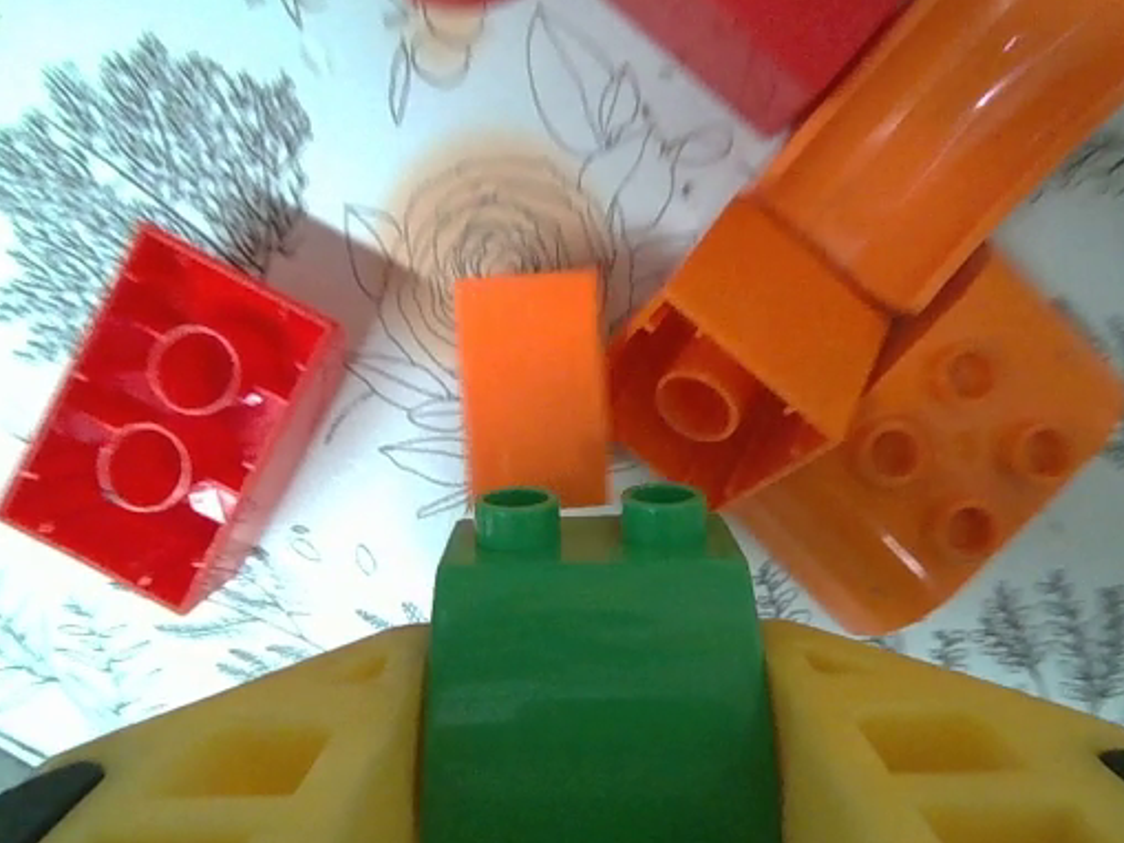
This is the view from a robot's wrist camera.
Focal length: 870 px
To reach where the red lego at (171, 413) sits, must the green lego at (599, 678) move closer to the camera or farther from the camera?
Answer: farther
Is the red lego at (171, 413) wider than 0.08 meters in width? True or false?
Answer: false
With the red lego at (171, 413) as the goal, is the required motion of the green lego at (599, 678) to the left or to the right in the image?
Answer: left
